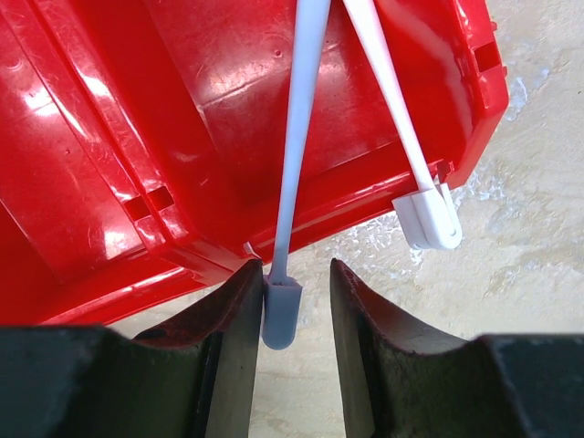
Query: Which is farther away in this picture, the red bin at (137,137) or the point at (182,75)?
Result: The point at (182,75) sits farther back.
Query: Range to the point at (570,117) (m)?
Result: Depth: 0.192 metres.
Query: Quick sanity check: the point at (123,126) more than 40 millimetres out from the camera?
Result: Yes.
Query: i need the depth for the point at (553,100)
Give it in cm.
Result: The point at (553,100) sits about 18.9 centimetres away.
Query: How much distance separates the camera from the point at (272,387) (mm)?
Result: The depth is 246 millimetres.
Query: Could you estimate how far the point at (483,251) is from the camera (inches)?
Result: 8.5 inches, roughly.
